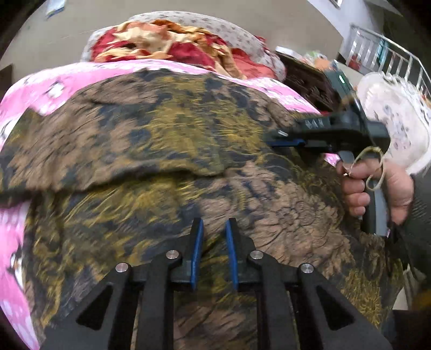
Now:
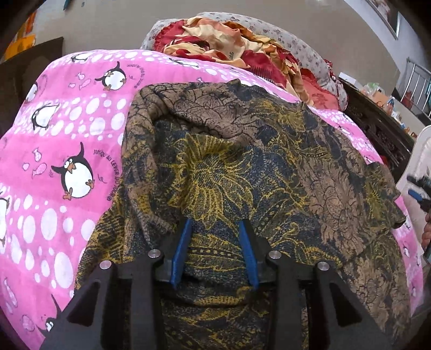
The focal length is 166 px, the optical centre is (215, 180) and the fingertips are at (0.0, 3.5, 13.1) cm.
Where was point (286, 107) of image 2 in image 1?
[188, 78]
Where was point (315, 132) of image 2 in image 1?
[216, 91]
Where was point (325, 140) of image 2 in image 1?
[230, 95]
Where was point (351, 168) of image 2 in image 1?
[263, 114]
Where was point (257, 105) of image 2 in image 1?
[158, 82]
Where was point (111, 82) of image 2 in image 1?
[53, 92]
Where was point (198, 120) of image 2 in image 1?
[108, 101]
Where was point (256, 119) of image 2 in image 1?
[156, 90]
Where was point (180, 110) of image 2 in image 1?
[97, 98]
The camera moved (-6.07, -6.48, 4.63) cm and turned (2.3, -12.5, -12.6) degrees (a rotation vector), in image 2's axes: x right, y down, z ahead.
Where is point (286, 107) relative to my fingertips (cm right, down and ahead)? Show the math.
In image 1: (188, 78)
Lens distortion: too large to triangulate
Estimated depth ≈ 22.3 cm
Right of the camera ≈ 11.2 cm
Down from the camera ≈ -11.4 cm
From the fingertips = (right, down, depth) - fingertips = (11.2, -11.4, 22.3) - (0.0, 3.5, 13.1) = (11.2, -14.9, 9.2) cm
Between the fingers? no
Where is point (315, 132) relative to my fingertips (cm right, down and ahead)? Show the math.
In image 1: (216, 91)
Lens distortion: too large to triangulate
Estimated depth ≈ 21.5 cm
Right of the camera ≈ 15.5 cm
Down from the camera ≈ -7.4 cm
From the fingertips = (right, down, depth) - fingertips = (15.5, -7.4, 21.5) - (0.0, 3.5, 13.1) = (15.5, -10.9, 8.4) cm
Between the fingers? no
